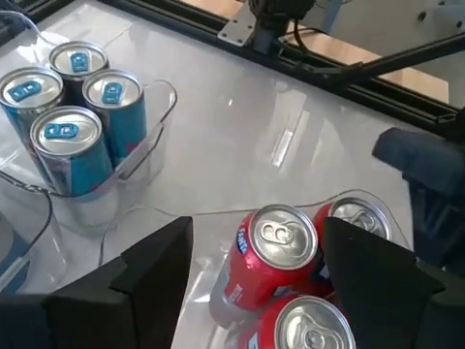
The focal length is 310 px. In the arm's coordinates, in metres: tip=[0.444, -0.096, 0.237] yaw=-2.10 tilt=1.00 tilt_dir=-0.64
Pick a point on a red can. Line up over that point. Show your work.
Red can: pixel (301, 323)
Spot straight below the gripper: (204, 347)
Offset right in the image ≈ 0.057 m
Offset up in the image ≈ -0.002 m
Image right, in the arm's axes = (cos(yaw), sin(yaw)) = (cos(-2.10), sin(-2.10)) = (-0.505, -0.863)
Image up, in the arm's axes = (-sin(yaw), cos(yaw)) = (0.863, -0.505)
Move = offset right × image right + offset up × image up = 0.057 × (-0.505, -0.863) + (-0.002) × (0.863, -0.505) = (-0.031, -0.048) m
Goal = tip + move = (0.444, -0.096) + (-0.031, -0.048) = (0.413, -0.144) m
Distance to move = √((-0.031)² + (-0.048)²) = 0.057 m
Lined up before moving (within 0.02 m)? 0.057 ≥ 0.02, so no
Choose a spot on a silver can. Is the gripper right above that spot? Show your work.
Silver can: pixel (77, 58)
Spot straight below the gripper: (204, 347)
Offset right in the image ≈ -0.131 m
Offset up in the image ≈ 0.186 m
Image right, in the arm's axes = (cos(yaw), sin(yaw)) = (cos(-2.10), sin(-2.10)) = (-0.505, -0.863)
Image up, in the arm's axes = (-sin(yaw), cos(yaw)) = (0.863, -0.505)
Move = offset right × image right + offset up × image up = -0.131 × (-0.505, -0.863) + 0.186 × (0.863, -0.505) = (0.227, 0.019) m
Goal = tip + move = (0.444, -0.096) + (0.227, 0.019) = (0.671, -0.077) m
Distance to move = √(0.227² + 0.019²) = 0.228 m
Lined up (within 0.02 m)? 0.228 ≥ 0.02, so no
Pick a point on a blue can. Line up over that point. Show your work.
Blue can: pixel (67, 129)
Spot straight below the gripper: (204, 347)
Offset right in the image ≈ -0.120 m
Offset up in the image ≈ 0.115 m
Image right, in the arm's axes = (cos(yaw), sin(yaw)) = (cos(-2.10), sin(-2.10)) = (-0.505, -0.863)
Image up, in the arm's axes = (-sin(yaw), cos(yaw)) = (0.863, -0.505)
Move = offset right × image right + offset up × image up = -0.120 × (-0.505, -0.863) + 0.115 × (0.863, -0.505) = (0.160, 0.045) m
Goal = tip + move = (0.444, -0.096) + (0.160, 0.045) = (0.604, -0.051) m
Distance to move = √(0.160² + 0.045²) = 0.166 m
Lined up before moving (within 0.02 m)? 0.166 ≥ 0.02, so no
